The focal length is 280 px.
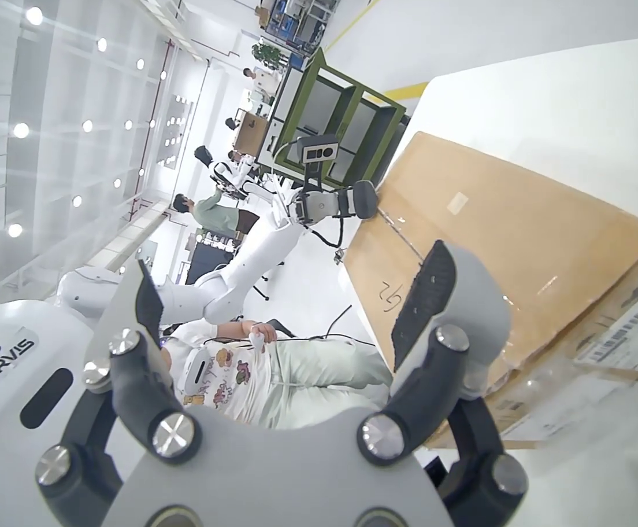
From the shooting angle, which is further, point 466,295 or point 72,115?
point 72,115

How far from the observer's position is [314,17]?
436.4cm

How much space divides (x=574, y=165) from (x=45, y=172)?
5376mm

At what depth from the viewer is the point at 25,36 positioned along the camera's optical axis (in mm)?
2363

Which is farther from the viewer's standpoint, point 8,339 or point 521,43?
point 521,43

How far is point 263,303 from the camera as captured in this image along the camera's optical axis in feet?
12.229

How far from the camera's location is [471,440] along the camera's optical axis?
2.91 inches

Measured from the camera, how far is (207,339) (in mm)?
1045

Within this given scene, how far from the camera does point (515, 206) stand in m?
0.233

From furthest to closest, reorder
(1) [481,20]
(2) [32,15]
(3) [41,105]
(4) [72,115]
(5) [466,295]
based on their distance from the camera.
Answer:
1. (4) [72,115]
2. (3) [41,105]
3. (2) [32,15]
4. (1) [481,20]
5. (5) [466,295]

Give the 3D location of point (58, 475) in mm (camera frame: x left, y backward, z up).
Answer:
(55, -50, -46)

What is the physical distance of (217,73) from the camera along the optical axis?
519.5cm

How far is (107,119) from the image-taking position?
4201 millimetres

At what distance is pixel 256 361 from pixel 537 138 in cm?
102.2

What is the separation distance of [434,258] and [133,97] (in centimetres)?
659.9

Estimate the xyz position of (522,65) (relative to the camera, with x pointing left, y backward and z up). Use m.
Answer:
(-0.332, -0.427, 0.320)

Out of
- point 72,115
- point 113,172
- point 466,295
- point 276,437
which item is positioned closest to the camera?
point 276,437

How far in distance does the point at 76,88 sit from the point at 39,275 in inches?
117.85

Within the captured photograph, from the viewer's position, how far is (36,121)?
2939 millimetres

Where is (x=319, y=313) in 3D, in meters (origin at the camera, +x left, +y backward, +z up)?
(0.019, -2.192, -0.391)

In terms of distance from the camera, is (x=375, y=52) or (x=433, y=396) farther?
(x=375, y=52)

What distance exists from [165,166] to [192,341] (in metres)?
6.094

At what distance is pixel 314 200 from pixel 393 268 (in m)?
0.179
